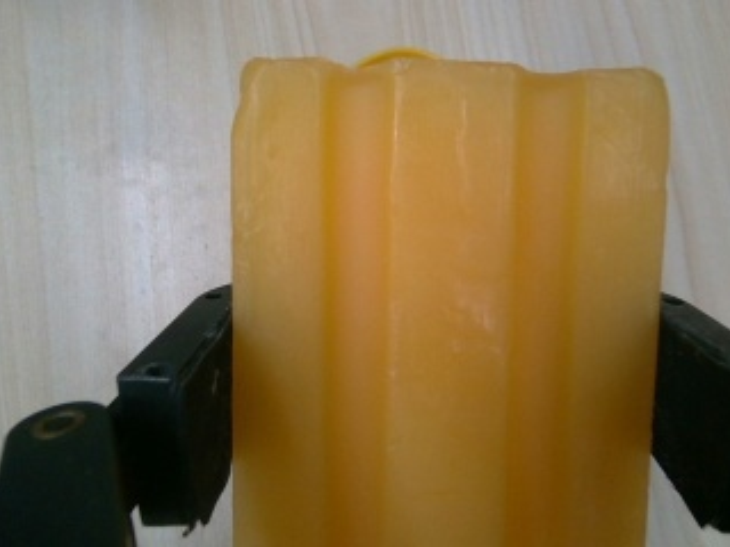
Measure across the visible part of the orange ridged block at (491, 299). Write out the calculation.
Physical size ≈ 6.7 cm
Edges: (233, 299), (658, 299)
Apparent size = 658 − 233 = 425 px
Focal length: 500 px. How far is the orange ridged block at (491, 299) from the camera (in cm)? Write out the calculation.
Depth = focal length × physical size ÷ apparent size = 500 × 6.7 ÷ 425 = 7.9 cm
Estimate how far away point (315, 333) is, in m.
0.08
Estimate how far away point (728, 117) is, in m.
0.22
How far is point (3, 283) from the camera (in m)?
0.20
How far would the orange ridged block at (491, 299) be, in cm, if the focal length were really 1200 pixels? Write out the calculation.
Depth = focal length × physical size ÷ apparent size = 1200 × 6.7 ÷ 425 = 18.9 cm
